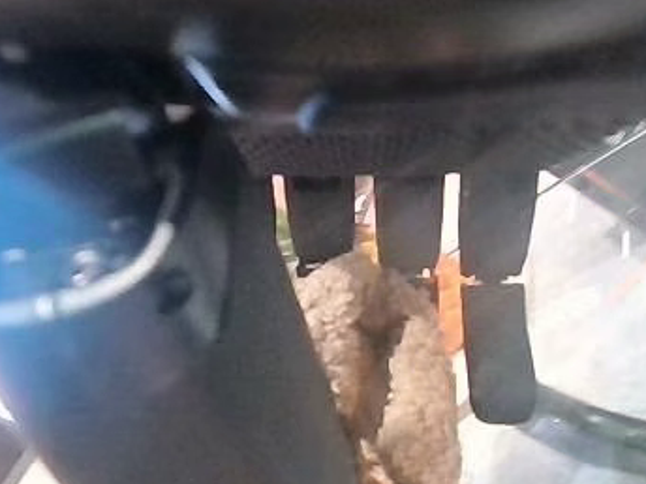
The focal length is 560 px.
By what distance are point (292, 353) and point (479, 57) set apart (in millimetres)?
35

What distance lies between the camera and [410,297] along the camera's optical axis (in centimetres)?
9.5

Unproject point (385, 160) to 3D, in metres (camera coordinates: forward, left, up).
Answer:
(0.072, -0.008, 0.010)

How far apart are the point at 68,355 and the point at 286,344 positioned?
0.02 m

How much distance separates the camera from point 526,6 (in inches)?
1.92

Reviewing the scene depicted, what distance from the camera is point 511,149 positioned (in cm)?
7.1

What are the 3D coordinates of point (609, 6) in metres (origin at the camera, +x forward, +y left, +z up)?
(0.049, -0.023, 0.019)

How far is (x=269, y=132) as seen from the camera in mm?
65

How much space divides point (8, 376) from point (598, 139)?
68mm

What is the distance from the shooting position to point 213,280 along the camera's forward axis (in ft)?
0.17

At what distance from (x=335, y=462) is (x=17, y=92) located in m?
0.05

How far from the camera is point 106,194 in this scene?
53 mm

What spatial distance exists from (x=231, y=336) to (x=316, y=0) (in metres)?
0.03

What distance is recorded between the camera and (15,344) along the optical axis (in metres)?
0.05

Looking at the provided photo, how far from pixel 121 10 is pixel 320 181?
0.222 feet

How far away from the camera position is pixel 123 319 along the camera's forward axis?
49mm

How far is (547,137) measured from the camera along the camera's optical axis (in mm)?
68

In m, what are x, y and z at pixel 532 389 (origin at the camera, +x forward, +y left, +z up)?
(0.117, -0.045, -0.032)
